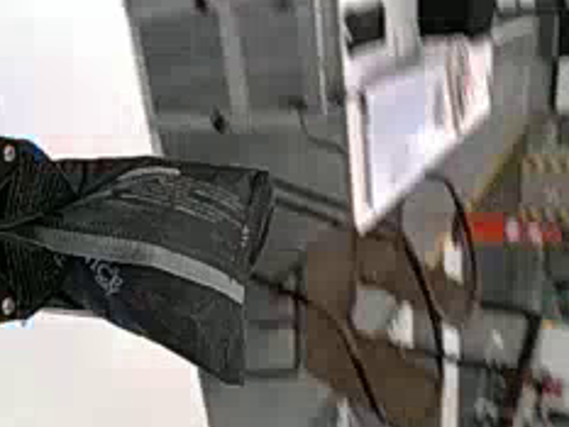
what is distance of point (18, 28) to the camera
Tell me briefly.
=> Point (18, 28) sits 0.35 metres from the camera.
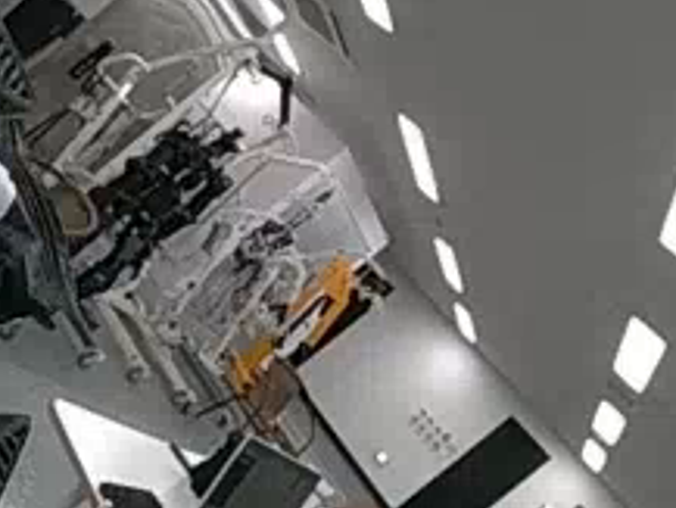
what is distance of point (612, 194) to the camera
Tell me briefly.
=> Point (612, 194) sits 3.82 metres from the camera.
